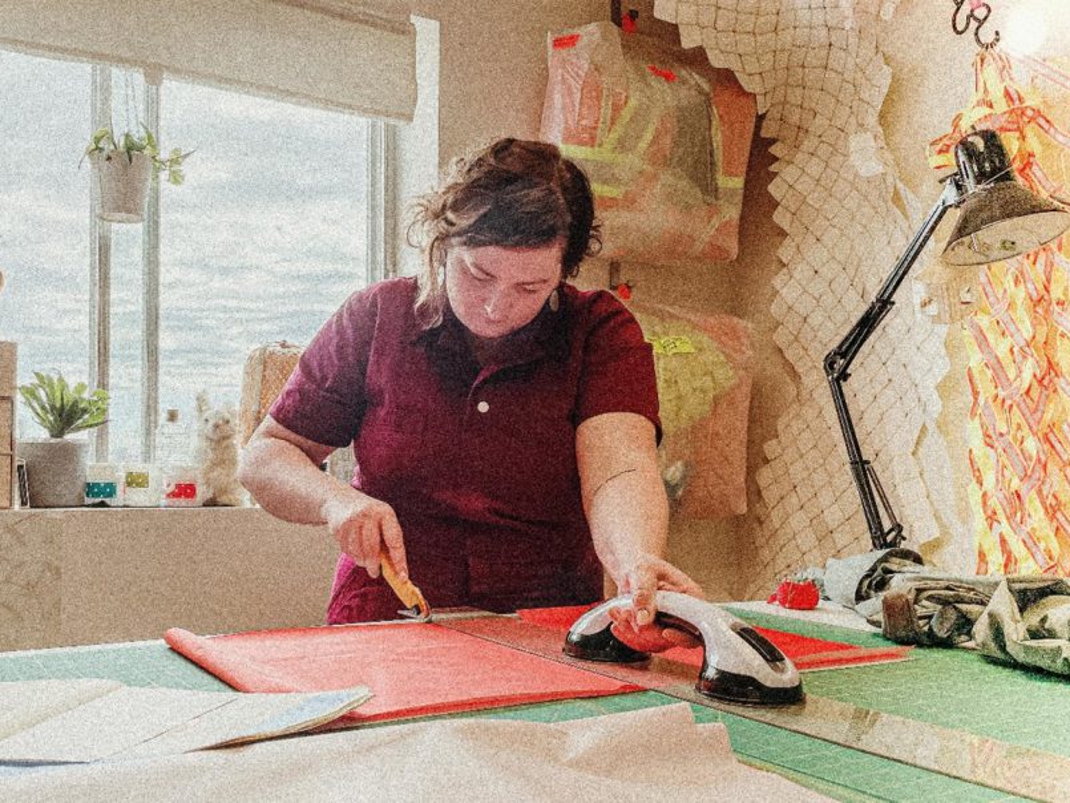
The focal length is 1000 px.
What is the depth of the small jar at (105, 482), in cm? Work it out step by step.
Edge pixels: (102, 463), (102, 506)
Physical size ≈ 9.9 cm
Size in pixels = 506 - 463 = 43 px
Depth = focal length × physical size / size in pixels = 1000 × 9.9 / 43 = 230.2 cm
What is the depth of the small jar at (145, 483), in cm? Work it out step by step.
Edge pixels: (142, 464), (142, 507)
Physical size ≈ 10.1 cm
Size in pixels = 507 - 464 = 43 px
Depth = focal length × physical size / size in pixels = 1000 × 10.1 / 43 = 234.9 cm
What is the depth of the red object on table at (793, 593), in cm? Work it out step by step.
Edge pixels: (768, 597), (820, 599)
Physical size ≈ 7.4 cm
Size in pixels = √((820 - 768)² + (599 - 597)²) = 52 px
Depth = focal length × physical size / size in pixels = 1000 × 7.4 / 52 = 142.3 cm
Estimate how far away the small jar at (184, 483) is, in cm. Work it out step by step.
Edge pixels: (182, 465), (182, 507)
Physical size ≈ 9.6 cm
Size in pixels = 507 - 465 = 42 px
Depth = focal length × physical size / size in pixels = 1000 × 9.6 / 42 = 228.6 cm
